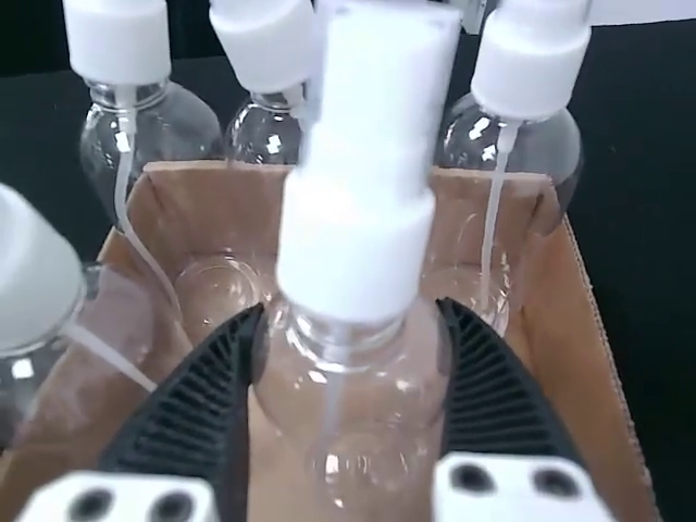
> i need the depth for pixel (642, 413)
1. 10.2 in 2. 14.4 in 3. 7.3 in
3
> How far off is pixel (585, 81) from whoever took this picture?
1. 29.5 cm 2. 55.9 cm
1
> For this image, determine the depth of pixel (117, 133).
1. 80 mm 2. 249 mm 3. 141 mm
3
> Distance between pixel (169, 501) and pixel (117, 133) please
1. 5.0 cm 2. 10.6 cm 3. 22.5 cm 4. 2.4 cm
2
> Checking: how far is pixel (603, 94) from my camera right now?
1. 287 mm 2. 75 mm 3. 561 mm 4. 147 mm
1
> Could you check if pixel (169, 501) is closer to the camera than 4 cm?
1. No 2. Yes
1
